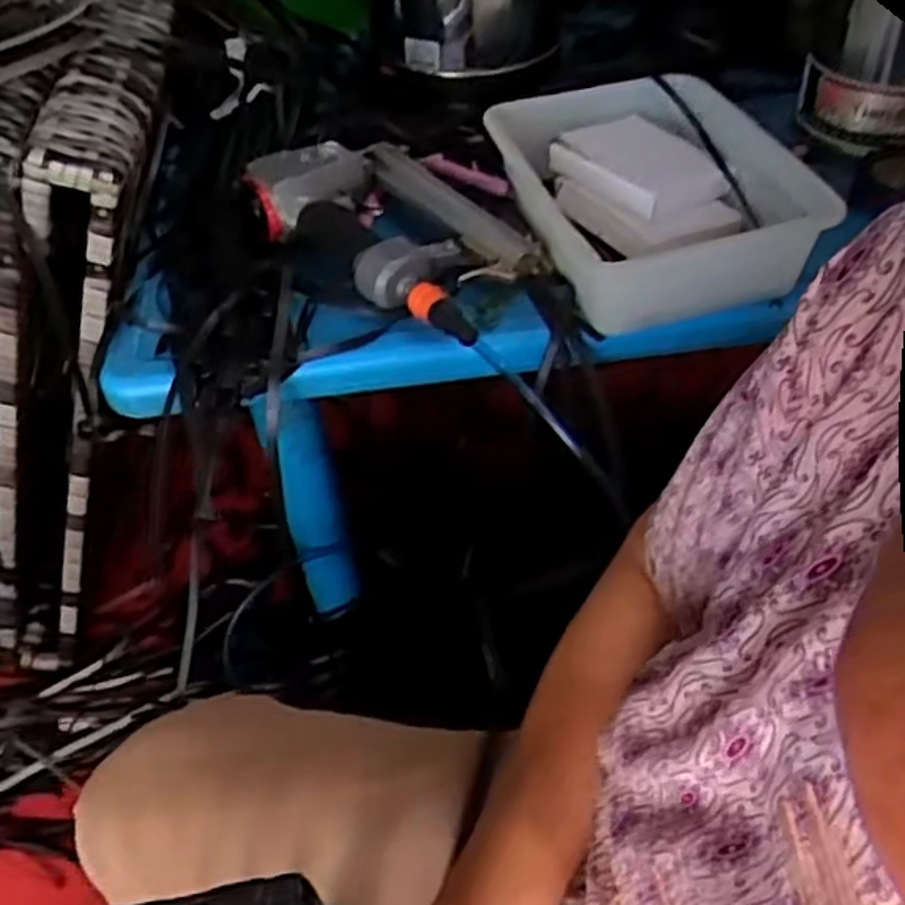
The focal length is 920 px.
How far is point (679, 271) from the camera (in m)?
0.728
